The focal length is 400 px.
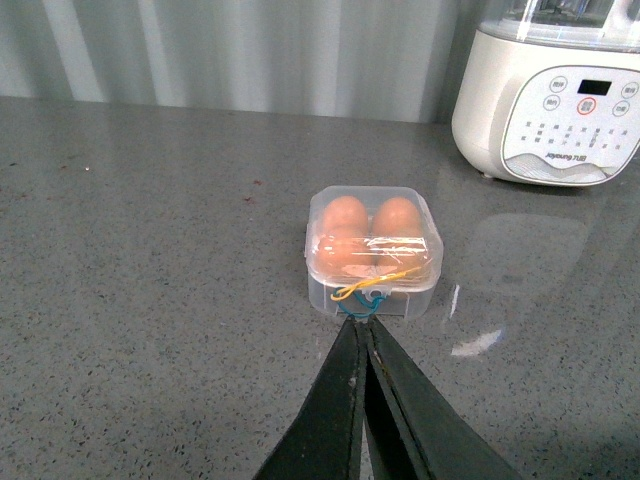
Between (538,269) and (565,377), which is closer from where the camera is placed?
(565,377)

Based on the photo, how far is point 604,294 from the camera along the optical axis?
0.34 meters

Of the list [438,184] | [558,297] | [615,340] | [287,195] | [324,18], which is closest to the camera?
[615,340]

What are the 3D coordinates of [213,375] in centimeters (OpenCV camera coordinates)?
(-6.6, 8.1, 25.0)

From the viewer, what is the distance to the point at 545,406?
0.24 metres

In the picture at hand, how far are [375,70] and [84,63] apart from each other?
0.50 m

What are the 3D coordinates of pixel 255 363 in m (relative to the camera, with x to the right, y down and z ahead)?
(-0.041, 0.076, 0.259)

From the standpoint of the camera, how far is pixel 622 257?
38.5 centimetres

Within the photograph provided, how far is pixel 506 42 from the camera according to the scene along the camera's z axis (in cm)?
43.4

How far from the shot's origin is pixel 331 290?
0.932 ft

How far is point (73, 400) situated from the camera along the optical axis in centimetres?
23.2

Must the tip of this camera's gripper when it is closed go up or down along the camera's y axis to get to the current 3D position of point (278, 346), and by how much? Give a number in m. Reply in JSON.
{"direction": "down", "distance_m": 0.047}

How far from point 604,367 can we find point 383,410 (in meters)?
0.27

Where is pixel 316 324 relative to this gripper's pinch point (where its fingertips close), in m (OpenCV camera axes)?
(-0.011, 0.036, 0.190)

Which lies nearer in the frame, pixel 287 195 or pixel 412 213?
pixel 412 213

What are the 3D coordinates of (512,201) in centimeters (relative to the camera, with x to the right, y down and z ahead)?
(23.0, -5.3, 47.2)

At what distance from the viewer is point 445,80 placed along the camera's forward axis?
0.68 m

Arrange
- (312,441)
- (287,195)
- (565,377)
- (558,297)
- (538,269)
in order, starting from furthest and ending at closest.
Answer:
(287,195)
(538,269)
(558,297)
(565,377)
(312,441)

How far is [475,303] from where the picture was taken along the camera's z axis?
320 mm

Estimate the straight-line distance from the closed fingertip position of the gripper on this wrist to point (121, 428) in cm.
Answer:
18.5

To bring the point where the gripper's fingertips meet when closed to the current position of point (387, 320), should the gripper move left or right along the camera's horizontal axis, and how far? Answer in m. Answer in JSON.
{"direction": "right", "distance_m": 0.042}

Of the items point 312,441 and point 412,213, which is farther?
point 412,213

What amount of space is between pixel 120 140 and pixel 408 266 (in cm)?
49.5

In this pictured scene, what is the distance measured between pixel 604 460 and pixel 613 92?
372mm

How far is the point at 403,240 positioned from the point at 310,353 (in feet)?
0.33

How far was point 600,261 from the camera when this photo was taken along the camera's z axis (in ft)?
1.24
